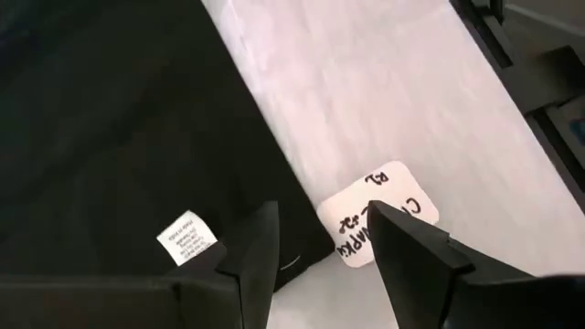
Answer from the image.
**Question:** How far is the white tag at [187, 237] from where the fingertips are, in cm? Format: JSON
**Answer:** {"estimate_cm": 8.7}

